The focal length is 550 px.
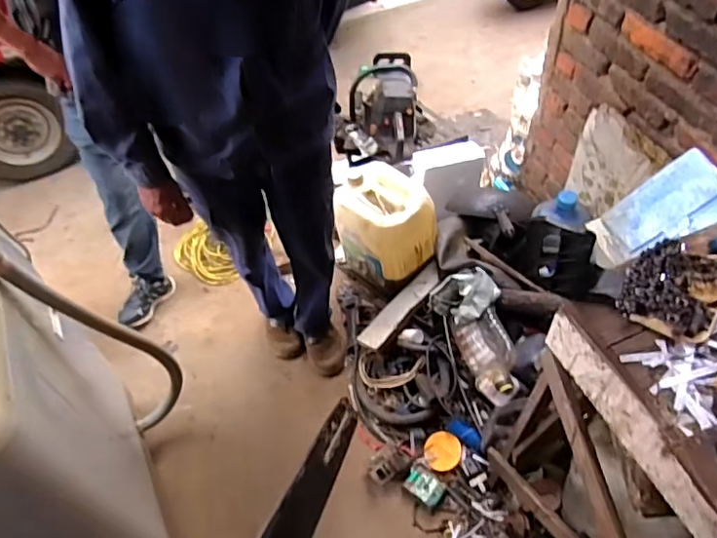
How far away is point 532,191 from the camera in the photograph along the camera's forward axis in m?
1.96

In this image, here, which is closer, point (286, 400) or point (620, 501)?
point (620, 501)

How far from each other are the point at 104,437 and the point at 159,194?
56.2 cm

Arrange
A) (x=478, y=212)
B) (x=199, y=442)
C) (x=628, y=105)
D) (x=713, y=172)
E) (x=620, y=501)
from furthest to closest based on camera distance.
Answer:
(x=478, y=212)
(x=199, y=442)
(x=628, y=105)
(x=713, y=172)
(x=620, y=501)

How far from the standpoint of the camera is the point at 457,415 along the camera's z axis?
1507 mm

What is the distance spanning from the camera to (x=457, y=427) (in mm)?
1498

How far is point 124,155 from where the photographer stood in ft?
3.29

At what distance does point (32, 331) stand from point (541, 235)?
3.086 feet

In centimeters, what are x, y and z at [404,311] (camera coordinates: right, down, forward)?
(13.9, 12.6, 164.4)

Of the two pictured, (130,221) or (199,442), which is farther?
(130,221)

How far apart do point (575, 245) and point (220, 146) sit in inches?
25.49

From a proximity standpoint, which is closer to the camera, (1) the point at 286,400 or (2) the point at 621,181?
(2) the point at 621,181

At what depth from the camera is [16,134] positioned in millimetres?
2477

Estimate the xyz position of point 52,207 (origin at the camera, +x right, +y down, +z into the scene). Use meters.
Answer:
(-1.361, -0.276, 2.519)

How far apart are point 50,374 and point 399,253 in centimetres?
92.1

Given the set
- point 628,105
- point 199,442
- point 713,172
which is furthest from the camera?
point 199,442

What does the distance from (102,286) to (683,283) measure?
1940 mm

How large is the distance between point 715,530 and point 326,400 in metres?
1.12

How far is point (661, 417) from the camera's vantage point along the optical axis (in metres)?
0.68

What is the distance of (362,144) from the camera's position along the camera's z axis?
2.00 metres

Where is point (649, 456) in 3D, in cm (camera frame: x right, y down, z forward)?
(38.3, 24.7, 71.2)

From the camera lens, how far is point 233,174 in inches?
43.12

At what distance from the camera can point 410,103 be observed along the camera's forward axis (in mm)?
1896
